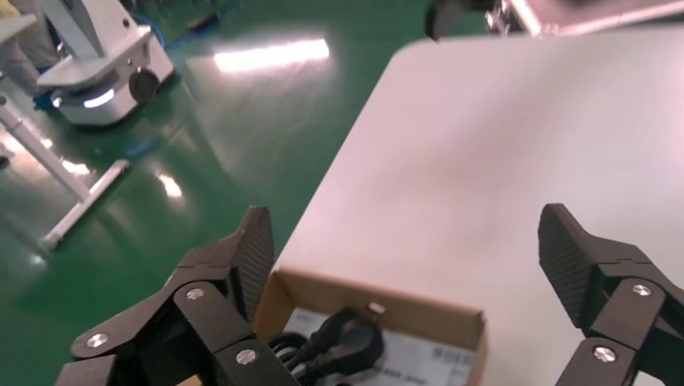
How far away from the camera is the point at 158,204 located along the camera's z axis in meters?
1.945

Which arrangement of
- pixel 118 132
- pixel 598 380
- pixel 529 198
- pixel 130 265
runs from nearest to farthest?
pixel 598 380 → pixel 529 198 → pixel 130 265 → pixel 118 132

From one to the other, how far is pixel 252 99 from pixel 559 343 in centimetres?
224.8

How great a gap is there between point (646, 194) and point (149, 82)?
105.94 inches

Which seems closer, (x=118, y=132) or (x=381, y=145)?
(x=381, y=145)

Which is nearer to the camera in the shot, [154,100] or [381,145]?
[381,145]

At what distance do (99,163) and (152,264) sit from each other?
85.9 centimetres

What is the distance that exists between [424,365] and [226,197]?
1.625 meters

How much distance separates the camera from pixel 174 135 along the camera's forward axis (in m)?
2.310

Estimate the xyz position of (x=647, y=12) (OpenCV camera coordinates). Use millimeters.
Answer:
(745, -441, 1041)

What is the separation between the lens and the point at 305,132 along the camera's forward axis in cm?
206.9

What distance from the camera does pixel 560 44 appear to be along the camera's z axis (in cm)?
58.3

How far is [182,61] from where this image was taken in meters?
2.935

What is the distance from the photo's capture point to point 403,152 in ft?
1.700

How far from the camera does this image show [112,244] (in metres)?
1.835

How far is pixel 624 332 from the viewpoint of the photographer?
90 mm

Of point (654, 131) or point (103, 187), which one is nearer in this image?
point (654, 131)

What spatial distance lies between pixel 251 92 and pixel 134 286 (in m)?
1.216

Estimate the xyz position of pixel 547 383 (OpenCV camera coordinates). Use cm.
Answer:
(14.4, 13.4, 30.2)

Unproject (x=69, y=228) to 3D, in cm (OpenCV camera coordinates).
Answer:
(-113.4, 15.0, 195.7)

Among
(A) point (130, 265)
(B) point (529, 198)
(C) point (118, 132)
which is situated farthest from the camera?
(C) point (118, 132)

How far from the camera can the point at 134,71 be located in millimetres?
2540

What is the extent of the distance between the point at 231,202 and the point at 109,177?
68.3 cm
